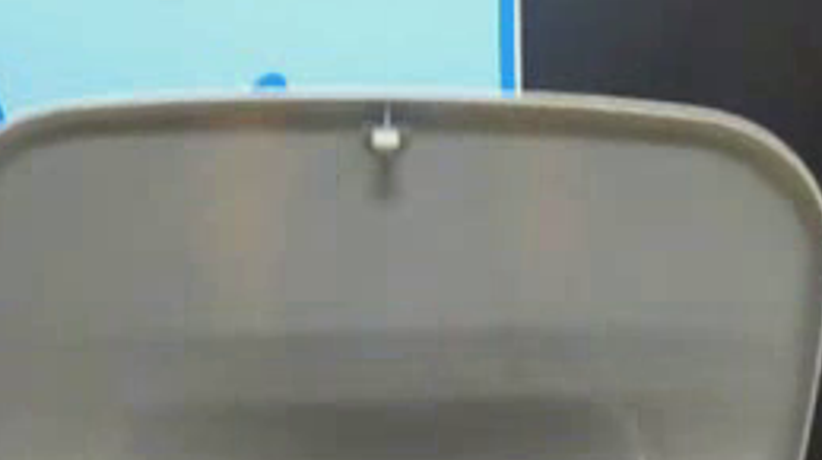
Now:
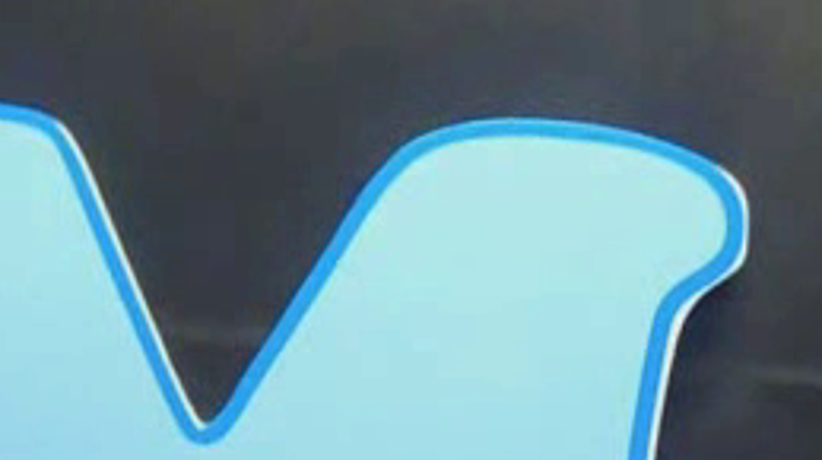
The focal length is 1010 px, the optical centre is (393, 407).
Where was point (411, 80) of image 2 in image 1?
out of view
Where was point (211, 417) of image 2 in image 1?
out of view
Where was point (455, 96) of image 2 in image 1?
out of view
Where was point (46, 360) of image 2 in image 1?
out of view
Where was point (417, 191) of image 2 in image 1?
out of view
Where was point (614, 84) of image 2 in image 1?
out of view
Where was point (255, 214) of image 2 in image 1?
out of view
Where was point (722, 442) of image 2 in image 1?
out of view
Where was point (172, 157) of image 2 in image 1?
out of view
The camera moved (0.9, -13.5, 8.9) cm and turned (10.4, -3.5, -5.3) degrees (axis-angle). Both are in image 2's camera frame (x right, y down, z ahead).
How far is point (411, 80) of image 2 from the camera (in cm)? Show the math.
In image 1: out of view, so can't triangulate
Depth ≈ 31.4 cm
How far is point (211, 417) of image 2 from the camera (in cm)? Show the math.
In image 1: out of view, so can't triangulate
Depth ≈ 31.8 cm
